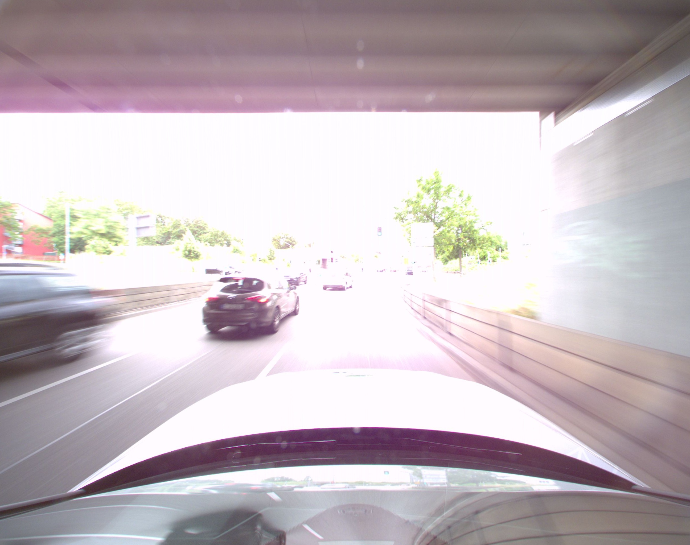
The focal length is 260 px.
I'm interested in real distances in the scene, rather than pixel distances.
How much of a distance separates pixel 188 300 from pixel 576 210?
13.8 m

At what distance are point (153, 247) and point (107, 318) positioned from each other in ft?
223

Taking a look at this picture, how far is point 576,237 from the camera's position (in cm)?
521

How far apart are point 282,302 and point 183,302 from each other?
6.95 m

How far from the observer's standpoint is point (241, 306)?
19.2 ft

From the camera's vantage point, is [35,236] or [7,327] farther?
[35,236]

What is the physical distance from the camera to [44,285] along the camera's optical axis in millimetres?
4147

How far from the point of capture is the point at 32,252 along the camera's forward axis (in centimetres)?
6033

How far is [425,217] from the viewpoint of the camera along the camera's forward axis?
26906mm

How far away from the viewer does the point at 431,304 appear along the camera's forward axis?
7.15 meters

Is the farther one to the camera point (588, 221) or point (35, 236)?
point (35, 236)

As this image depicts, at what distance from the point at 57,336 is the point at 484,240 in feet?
126

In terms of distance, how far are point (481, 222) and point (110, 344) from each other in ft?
111

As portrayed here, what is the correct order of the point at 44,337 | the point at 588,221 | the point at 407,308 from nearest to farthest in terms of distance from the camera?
the point at 44,337 < the point at 588,221 < the point at 407,308

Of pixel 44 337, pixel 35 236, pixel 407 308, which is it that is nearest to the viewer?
pixel 44 337

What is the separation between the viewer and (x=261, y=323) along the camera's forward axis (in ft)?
19.3

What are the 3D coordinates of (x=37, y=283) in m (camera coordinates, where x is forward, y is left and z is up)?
(4.15, 5.03, -0.19)

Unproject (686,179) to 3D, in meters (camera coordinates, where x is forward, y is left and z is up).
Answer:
(3.53, -4.61, 1.24)

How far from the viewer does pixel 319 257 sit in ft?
241

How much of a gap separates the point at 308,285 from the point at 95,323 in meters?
19.7

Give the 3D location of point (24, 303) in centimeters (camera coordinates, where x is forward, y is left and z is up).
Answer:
(395, 497, -49)

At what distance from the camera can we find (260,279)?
633 centimetres

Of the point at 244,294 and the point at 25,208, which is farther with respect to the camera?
the point at 25,208
